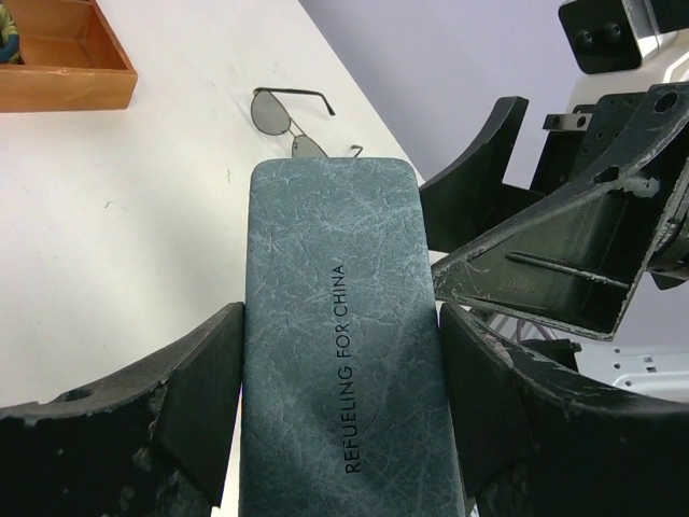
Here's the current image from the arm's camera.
From this vantage point, how far off is pixel (520,265) in centimeters? A rough figure will do.
Answer: 17
Camera-wise, pixel (61,374) or pixel (377,39), which is closer?
Answer: pixel (61,374)
Depth-wise, pixel (536,257) or pixel (56,189): which comes first?
Answer: pixel (536,257)
what is distance of pixel (168,24) to the camera
Measure in centimeters. A rough figure will do.
Answer: 53
Guess how far pixel (97,149) is from the lens. Measure in centimeters. A rough figure will do.
Answer: 39
